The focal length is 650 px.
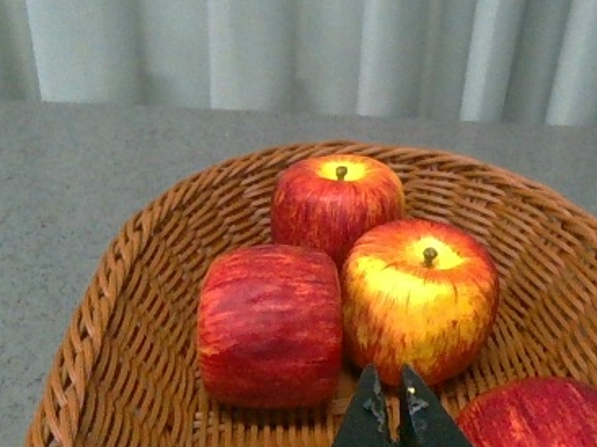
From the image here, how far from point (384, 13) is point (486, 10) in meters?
0.091

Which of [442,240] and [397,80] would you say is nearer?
[442,240]

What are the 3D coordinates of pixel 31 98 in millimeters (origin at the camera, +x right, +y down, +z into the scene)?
(-280, -131, 691)

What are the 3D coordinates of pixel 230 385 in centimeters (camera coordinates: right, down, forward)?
(-2.6, 6.3, 25.2)

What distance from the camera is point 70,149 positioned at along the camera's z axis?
0.553 m

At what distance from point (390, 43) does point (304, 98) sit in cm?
10.8

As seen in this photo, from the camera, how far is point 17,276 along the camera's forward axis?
390 mm

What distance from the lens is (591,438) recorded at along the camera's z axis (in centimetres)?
17.6

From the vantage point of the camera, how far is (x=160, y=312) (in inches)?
11.80

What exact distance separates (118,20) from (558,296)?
1.573 ft

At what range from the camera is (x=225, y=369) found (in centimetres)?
24.8

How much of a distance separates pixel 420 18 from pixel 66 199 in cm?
35.5

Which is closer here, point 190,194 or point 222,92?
point 190,194

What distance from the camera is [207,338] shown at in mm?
247

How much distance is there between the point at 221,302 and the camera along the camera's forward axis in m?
0.248

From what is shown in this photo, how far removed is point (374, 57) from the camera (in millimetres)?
609

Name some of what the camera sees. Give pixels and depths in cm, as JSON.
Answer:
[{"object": "basket", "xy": [119, 376], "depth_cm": 24.7}, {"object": "apples", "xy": [421, 297], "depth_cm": 25.7}]

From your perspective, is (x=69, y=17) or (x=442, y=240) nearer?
(x=442, y=240)
